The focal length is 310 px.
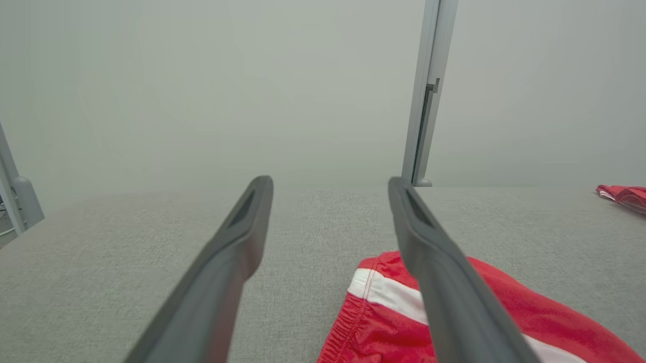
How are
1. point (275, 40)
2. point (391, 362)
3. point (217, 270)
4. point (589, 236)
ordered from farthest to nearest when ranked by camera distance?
1. point (275, 40)
2. point (589, 236)
3. point (391, 362)
4. point (217, 270)

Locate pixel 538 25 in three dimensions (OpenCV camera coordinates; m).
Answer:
(0.482, -0.351, 0.631)

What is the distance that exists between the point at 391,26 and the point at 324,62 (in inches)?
6.46

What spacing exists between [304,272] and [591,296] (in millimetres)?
277

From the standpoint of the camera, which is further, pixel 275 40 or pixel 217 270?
pixel 275 40

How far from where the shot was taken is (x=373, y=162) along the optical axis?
0.788m

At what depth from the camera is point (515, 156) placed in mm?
784

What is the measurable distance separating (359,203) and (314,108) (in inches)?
13.88

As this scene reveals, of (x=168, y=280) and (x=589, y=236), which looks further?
(x=589, y=236)

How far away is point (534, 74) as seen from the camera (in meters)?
0.683

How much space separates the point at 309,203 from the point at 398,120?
400 millimetres

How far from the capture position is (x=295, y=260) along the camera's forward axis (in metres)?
0.327

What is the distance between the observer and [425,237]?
0.252ft

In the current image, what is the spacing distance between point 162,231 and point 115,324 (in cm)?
13.6

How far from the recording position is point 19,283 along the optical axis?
30.6 cm

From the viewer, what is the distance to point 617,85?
0.695m

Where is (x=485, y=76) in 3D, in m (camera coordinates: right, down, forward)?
(0.382, -0.247, 0.686)

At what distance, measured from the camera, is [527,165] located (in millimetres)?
798

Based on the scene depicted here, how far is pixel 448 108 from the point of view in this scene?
724 mm

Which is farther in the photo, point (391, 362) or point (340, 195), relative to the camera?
point (340, 195)

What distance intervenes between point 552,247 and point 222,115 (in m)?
0.676

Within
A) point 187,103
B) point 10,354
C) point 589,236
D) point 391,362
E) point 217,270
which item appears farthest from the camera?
point 187,103

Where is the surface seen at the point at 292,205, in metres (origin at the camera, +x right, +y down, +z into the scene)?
(-0.044, 0.034, 0.438)
